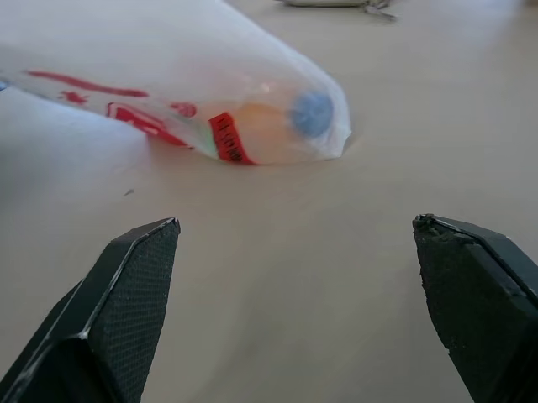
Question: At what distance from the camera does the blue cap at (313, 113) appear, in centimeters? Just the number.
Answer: 20.7

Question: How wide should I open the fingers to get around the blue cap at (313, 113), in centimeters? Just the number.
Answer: 2.9

